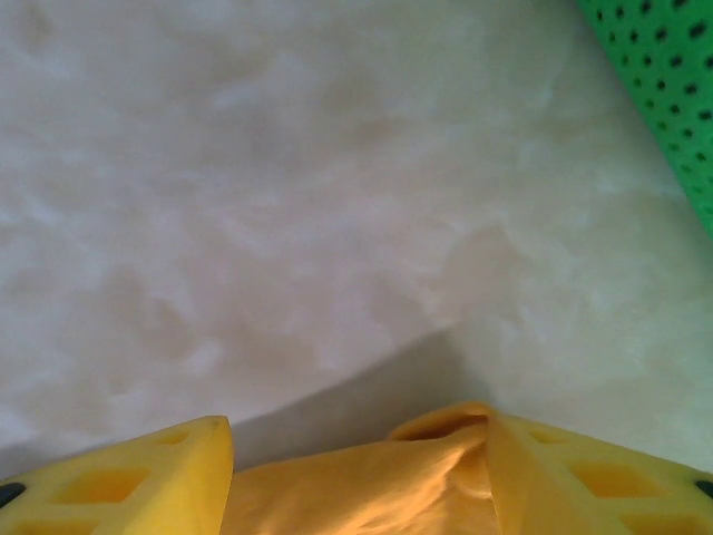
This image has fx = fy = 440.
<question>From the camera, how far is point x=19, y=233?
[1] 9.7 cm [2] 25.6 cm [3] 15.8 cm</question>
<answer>[3]</answer>
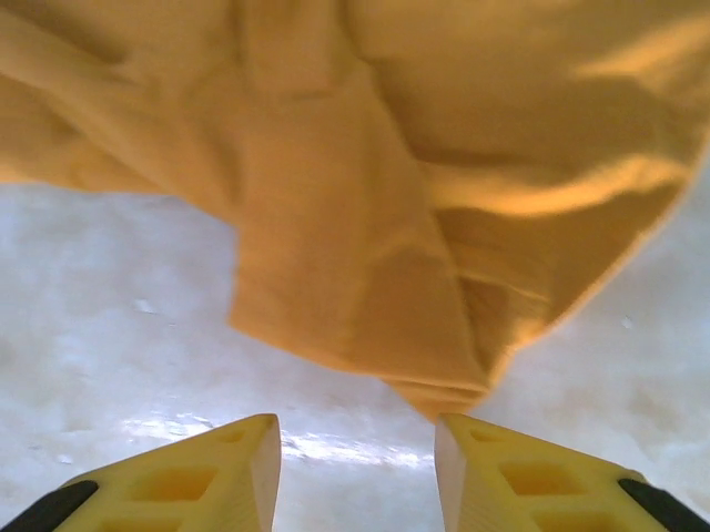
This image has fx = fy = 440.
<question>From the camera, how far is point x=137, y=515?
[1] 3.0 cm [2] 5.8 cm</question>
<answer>[2]</answer>
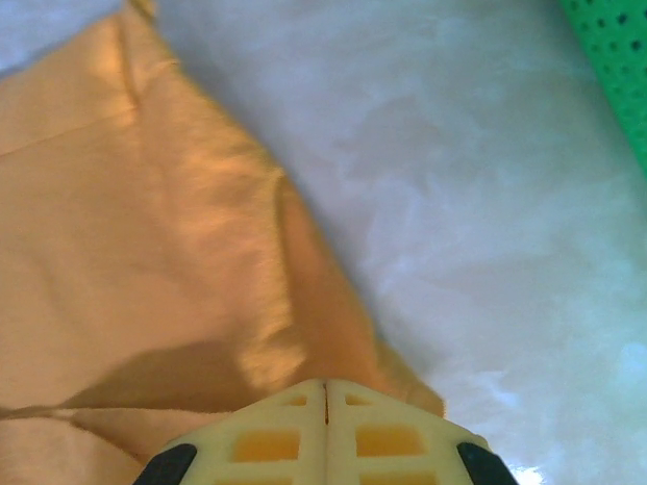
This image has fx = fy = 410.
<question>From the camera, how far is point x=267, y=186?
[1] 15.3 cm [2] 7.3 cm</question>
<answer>[1]</answer>
